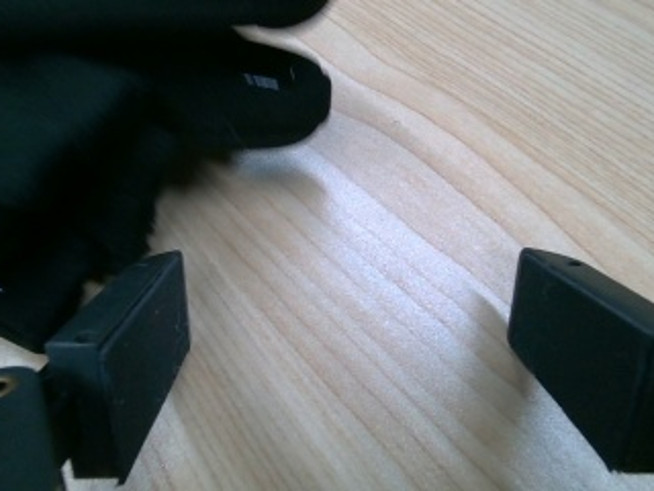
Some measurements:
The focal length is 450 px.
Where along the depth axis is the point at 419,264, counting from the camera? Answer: The point at 419,264 sits about 11.3 cm away.
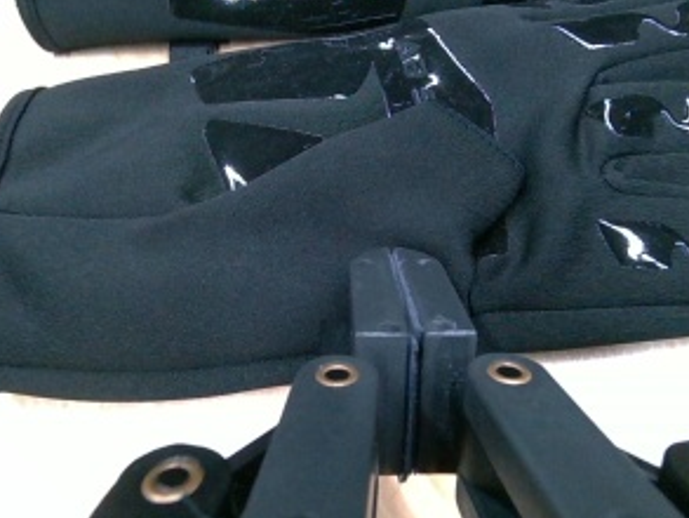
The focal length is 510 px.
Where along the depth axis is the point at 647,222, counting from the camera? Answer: The point at 647,222 sits about 11.1 cm away.
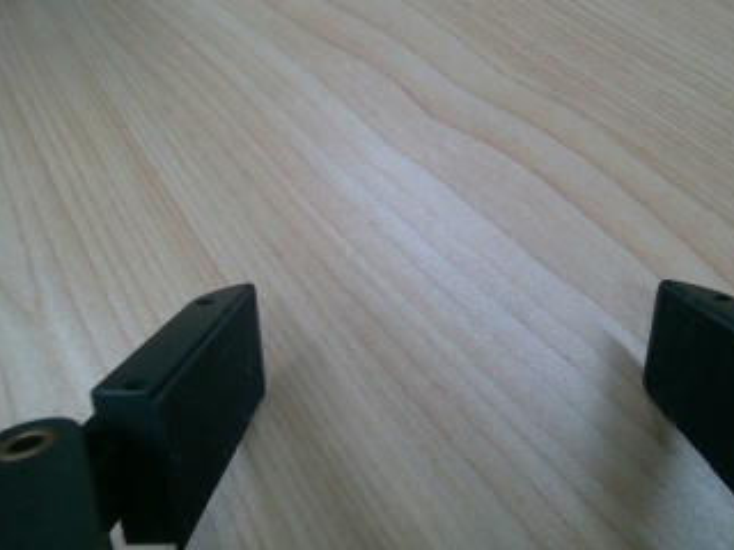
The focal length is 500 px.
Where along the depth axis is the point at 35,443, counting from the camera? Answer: The point at 35,443 sits about 5.7 cm away.
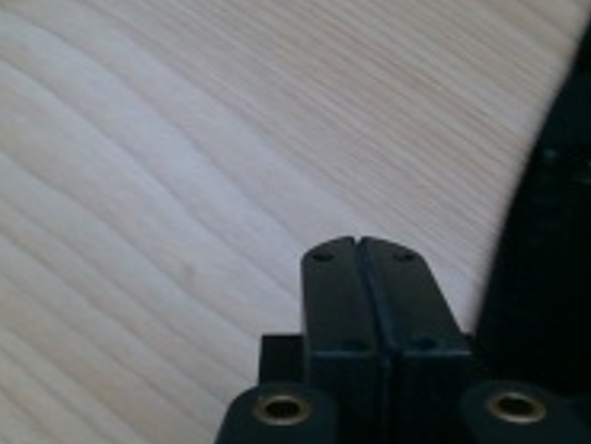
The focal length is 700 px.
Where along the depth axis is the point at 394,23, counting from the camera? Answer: The point at 394,23 sits about 18.8 cm away.
